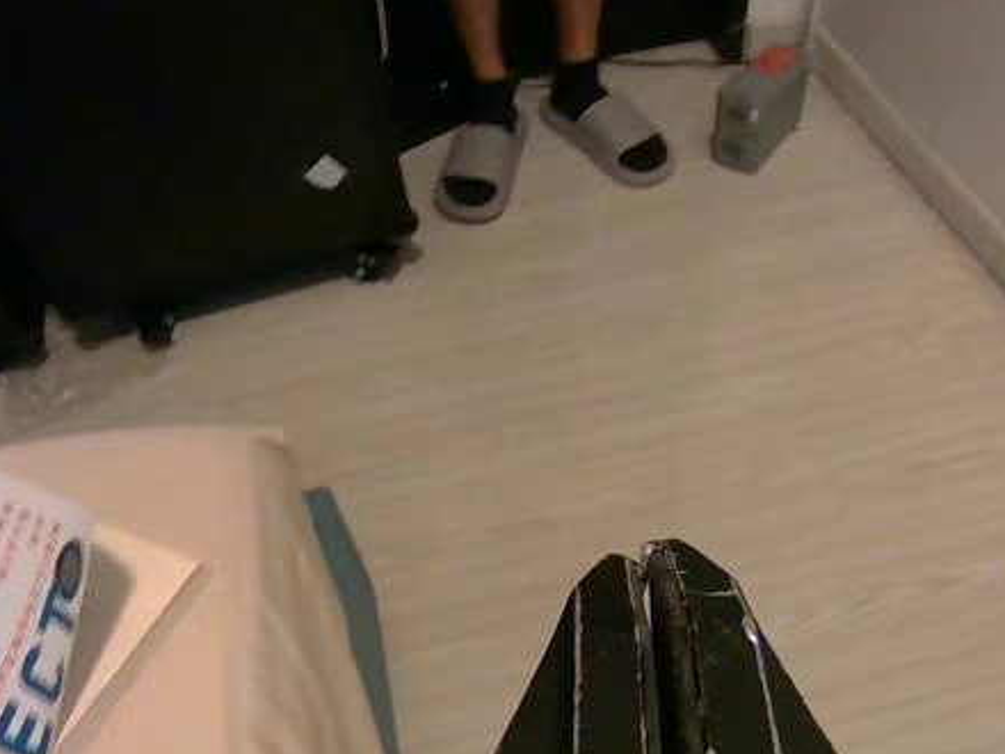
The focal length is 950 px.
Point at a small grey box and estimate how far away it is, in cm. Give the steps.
Location: (761, 99)
Edges: (748, 172), (768, 50)
Apparent size = sqrt((768 - 748)^2 + (172 - 50)^2) = 124 px
Physical size: about 17.4 cm
Distance = focal length * physical size / apparent size = 950 * 17.4 / 124 = 133.3 cm
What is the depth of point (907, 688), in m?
0.919
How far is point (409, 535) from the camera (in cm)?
105.6
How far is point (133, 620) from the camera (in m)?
0.546
